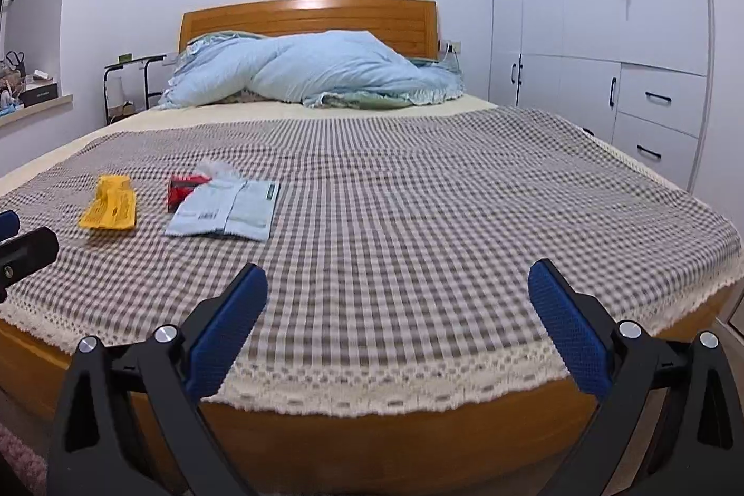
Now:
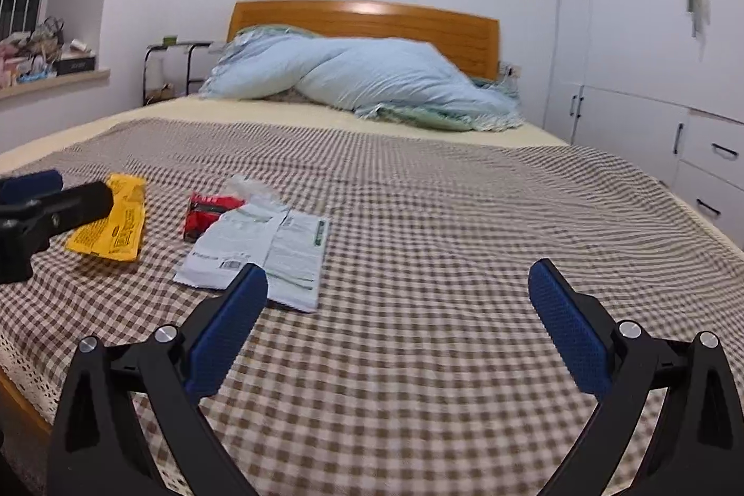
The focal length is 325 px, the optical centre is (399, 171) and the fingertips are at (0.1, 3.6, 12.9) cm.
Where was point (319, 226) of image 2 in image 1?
[270, 188]
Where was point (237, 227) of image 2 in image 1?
[207, 194]
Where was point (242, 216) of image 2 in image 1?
[210, 187]
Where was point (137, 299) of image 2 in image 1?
[139, 251]
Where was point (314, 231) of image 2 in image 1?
[266, 191]
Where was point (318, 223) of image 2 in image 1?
[270, 186]
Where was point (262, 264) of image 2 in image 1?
[229, 215]
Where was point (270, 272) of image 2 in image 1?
[233, 218]
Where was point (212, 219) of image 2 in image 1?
[188, 191]
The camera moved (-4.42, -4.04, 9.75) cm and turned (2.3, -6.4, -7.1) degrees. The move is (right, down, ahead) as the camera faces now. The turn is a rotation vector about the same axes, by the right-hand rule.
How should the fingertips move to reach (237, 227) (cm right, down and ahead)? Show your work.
In image 1: (207, 194)
Lens distortion: too large to triangulate
Estimated depth ~ 29.4 cm
Right of the camera ~ -16.3 cm
Down from the camera ~ 5.7 cm
From the fingertips = (right, down, depth) - fingertips = (-16.3, 5.7, 29.4) - (0.1, 3.6, 12.9) = (-16.4, 2.1, 16.5) cm
Between the fingers? no
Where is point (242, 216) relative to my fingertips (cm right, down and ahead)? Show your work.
In image 1: (210, 187)
Lens distortion: too large to triangulate
Estimated depth ~ 32.2 cm
Right of the camera ~ -17.1 cm
Down from the camera ~ 4.9 cm
From the fingertips = (right, down, depth) - fingertips = (-17.1, 4.9, 32.2) - (0.1, 3.6, 12.9) = (-17.2, 1.3, 19.3) cm
Between the fingers? no
